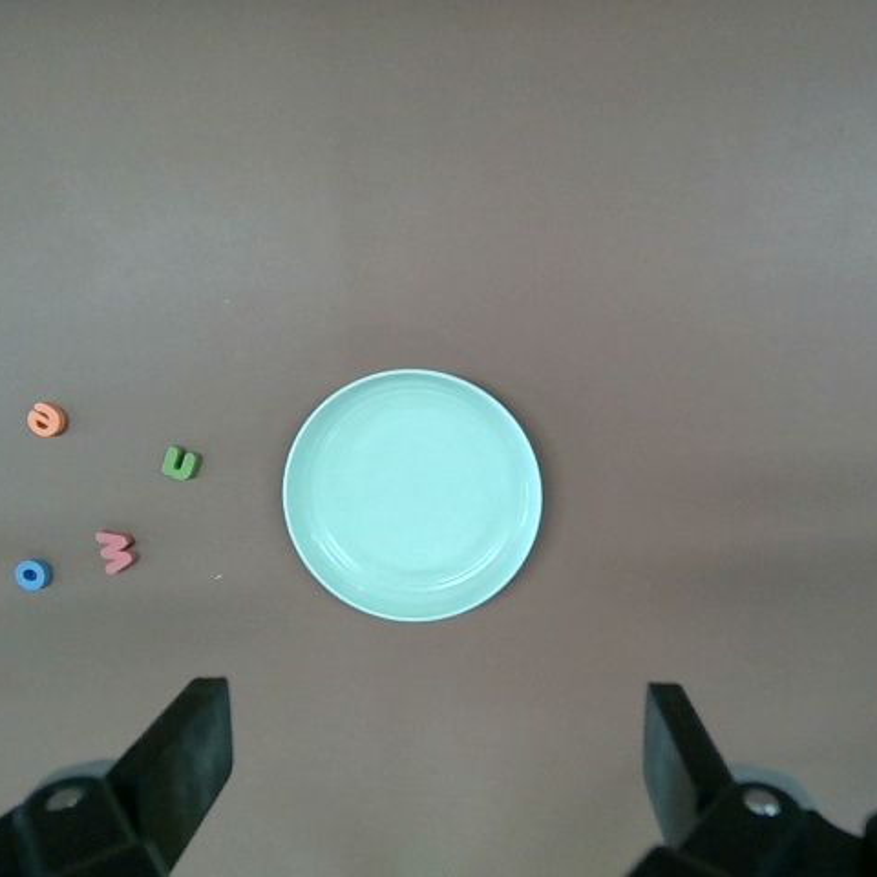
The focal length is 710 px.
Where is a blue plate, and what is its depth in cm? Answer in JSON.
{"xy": [410, 479], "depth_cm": 56.1}
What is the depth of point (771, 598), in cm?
57.5
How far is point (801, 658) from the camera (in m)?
0.58
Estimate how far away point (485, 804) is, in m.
0.61
